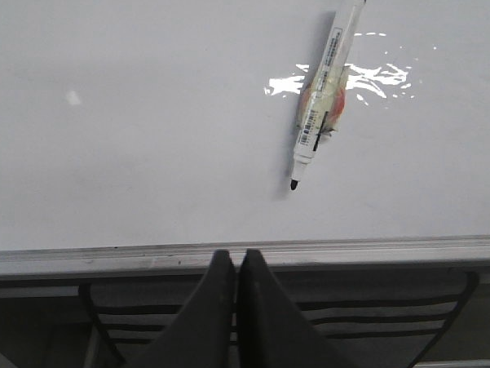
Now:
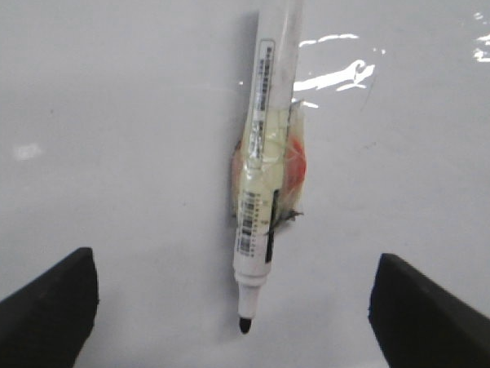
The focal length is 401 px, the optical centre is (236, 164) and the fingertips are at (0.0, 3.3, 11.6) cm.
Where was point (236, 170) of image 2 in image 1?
[304, 99]
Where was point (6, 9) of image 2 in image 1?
out of view
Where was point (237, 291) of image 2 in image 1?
[292, 167]
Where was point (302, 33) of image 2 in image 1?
[357, 28]
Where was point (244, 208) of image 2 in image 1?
[307, 118]
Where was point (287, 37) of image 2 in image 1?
[349, 28]
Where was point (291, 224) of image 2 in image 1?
[328, 139]
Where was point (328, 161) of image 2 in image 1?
[357, 106]
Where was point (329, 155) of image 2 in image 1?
[358, 102]
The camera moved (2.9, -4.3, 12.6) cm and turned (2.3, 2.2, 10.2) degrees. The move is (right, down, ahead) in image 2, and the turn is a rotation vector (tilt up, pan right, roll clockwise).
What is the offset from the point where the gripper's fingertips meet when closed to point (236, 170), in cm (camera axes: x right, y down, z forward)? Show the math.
Same point in image 1: (304, 99)
Lens distortion: small
Corrected for the turn = (304, 99) rotated by (-2.3, -2.2, -10.2) degrees = (277, 106)
Shift in y = 106 - 170 = -64 px
Pixels from centre = 106 - 164 = -58 px
Depth = (focal length * move down - pixels from centre * move ahead) / shift = (401 * (-4.3) - (-58) * 12.6) / (-64) = (-1724.3 - (-730.8)) / (-64) = -993.5 / (-64) = 15.5 cm
Right of the camera = (x - centre x) * depth / focal length = (236 - 236) * 15.5 / 401 = 0.0 cm
Down from the camera = (y - centre y) * depth / focal length = (170 - 164) * 15.5 / 401 = 0.2 cm
Offset = (right, down, depth) - fingertips = (0.0, 0.2, 15.5) - (0.0, 3.3, 11.6) = (0.0, -3.1, 3.9) cm
Is that point where the fingertips would close? no
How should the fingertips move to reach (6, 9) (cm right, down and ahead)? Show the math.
Same point in image 1: out of view, so can't triangulate
Depth by eye ~ 15.2 cm
Right of the camera = (x - centre x) * depth / focal length = (6 - 236) * 15.2 / 401 = -8.7 cm
Down from the camera = (y - centre y) * depth / focal length = (9 - 164) * 15.2 / 401 = -5.9 cm
Offset = (right, down, depth) - fingertips = (-8.7, -5.9, 15.2) - (0.0, 3.3, 11.6) = (-8.7, -9.2, 3.6) cm
Is that point where the fingertips would close? no
